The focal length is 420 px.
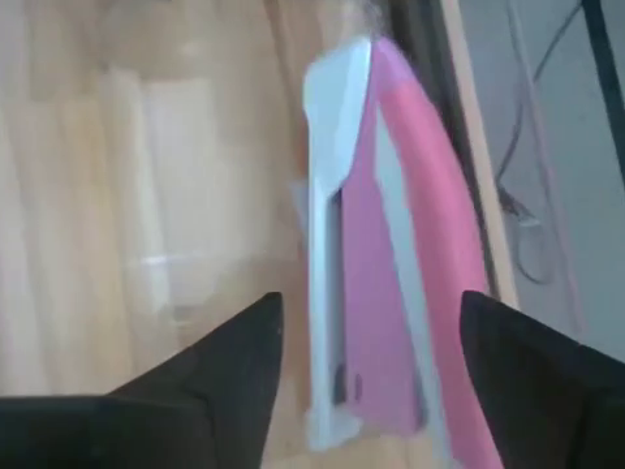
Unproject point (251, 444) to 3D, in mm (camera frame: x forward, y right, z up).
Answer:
(78, -11, -39)

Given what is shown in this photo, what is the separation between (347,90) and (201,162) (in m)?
0.080

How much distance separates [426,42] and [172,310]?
7.13 inches

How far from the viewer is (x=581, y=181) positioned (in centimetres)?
118.5

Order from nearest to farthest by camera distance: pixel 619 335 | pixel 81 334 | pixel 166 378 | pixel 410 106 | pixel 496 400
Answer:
pixel 166 378 → pixel 496 400 → pixel 410 106 → pixel 81 334 → pixel 619 335

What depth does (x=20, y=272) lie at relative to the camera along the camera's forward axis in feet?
0.609

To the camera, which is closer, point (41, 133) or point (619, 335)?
point (41, 133)

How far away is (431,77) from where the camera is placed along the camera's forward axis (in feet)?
0.694

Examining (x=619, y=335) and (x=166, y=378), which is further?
(x=619, y=335)

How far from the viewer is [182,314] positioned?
193mm

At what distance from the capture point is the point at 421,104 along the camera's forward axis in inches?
5.98

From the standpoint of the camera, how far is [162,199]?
0.197 metres

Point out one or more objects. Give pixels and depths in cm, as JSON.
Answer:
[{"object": "pink-and-white stapler", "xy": [376, 261], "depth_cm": 15.4}]

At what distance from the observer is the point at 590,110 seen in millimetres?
1219

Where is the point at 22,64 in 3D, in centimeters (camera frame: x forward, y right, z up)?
(19.6, -13.0, 7.6)

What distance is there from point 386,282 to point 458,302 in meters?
0.028

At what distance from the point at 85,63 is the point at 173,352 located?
13.9 cm

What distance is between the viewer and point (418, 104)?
0.152 metres
